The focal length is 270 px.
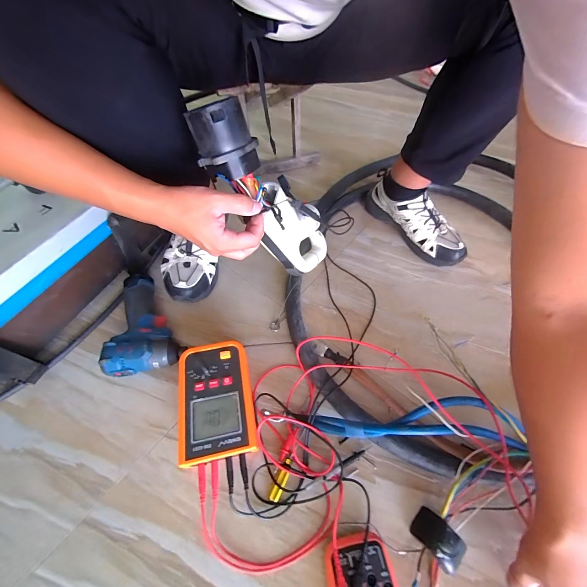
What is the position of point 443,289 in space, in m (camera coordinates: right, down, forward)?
(0.330, -0.010, 0.591)

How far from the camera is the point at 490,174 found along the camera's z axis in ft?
2.693

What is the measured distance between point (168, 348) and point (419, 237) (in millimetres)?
562

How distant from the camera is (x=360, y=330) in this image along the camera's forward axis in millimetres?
515

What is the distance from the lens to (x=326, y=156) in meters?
0.859

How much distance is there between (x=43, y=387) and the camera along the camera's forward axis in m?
0.437

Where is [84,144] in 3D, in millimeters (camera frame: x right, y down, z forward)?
(-219, -156, 281)

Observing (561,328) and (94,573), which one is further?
(94,573)

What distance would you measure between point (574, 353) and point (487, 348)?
36.6 cm

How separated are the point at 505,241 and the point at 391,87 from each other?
0.748 meters

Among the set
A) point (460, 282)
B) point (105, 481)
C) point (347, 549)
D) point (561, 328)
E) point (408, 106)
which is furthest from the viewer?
point (408, 106)

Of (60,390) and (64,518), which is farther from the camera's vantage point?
(60,390)

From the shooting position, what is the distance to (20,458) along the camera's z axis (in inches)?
15.13

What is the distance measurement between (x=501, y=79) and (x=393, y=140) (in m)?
0.747

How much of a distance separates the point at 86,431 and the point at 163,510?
169mm

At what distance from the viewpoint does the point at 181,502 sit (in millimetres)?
369

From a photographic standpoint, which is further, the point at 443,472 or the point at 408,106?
the point at 408,106

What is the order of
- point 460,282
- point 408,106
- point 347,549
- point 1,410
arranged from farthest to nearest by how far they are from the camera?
point 408,106 > point 460,282 > point 1,410 > point 347,549

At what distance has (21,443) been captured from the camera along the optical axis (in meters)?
0.395

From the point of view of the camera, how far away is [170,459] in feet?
1.292

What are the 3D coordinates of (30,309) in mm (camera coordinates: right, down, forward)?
(-408, 24, 417)

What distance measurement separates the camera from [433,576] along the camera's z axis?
33.3 cm

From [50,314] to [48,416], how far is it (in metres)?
0.161
